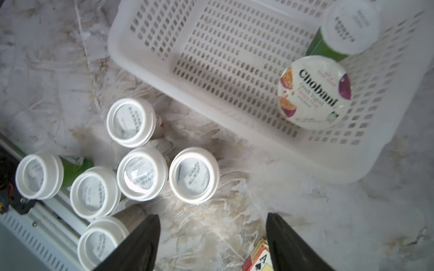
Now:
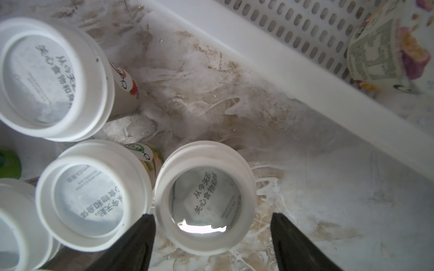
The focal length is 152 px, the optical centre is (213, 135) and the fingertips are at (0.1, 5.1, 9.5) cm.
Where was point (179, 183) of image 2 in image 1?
[182, 169]
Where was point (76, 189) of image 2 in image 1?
[133, 170]
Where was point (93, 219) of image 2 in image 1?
[138, 186]
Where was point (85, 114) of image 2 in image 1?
[143, 134]
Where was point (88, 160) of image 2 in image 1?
[142, 154]
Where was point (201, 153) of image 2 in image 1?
[192, 151]
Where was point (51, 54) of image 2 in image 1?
[132, 110]
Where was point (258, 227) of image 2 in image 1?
[234, 215]
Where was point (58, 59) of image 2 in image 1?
[135, 111]
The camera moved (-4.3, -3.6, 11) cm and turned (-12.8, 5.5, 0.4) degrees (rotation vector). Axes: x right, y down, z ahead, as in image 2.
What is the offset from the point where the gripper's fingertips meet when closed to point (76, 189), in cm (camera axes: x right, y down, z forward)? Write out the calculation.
Same point in image 1: (133, 170)
Lens distortion: small
With the camera's turn undone = (133, 170) rotated by (12.8, -5.5, -0.4) degrees = (116, 137)
Parallax in y = 137 - 189 = -52 px
Pixels from centre = 137 - 135 = 2 px
Depth = (focal length · move down - pixels from centre · move ahead) / parallax = (152 · (-3.6) - 2 · 11) / (-52) = (-547.2 - 22) / (-52) = -569.2 / (-52) = 10.9 cm
Right of the camera ≈ -9.9 cm
Down from the camera ≈ 3.7 cm
Offset = (right, down, depth) - fingertips = (-9.9, 3.7, 10.9) - (0.1, 5.1, 9.5) = (-10.0, -1.4, 1.4) cm
Between the fingers? no
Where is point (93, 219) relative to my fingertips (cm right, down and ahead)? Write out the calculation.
Same point in image 1: (138, 186)
Lens distortion: small
With the camera's turn undone = (138, 186) rotated by (12.8, -5.5, -0.4) degrees = (123, 153)
Parallax in y = 153 - 219 = -66 px
Pixels from centre = 153 - 135 = 18 px
Depth = (focal length · move down - pixels from centre · move ahead) / parallax = (152 · (-3.6) - 18 · 11) / (-66) = (-547.2 - 198) / (-66) = -745.2 / (-66) = 11.3 cm
Right of the camera ≈ -9.0 cm
Down from the camera ≈ 5.9 cm
Offset = (right, down, depth) - fingertips = (-9.0, 5.9, 11.3) - (0.1, 5.1, 9.5) = (-9.1, 0.8, 1.8) cm
Between the fingers? no
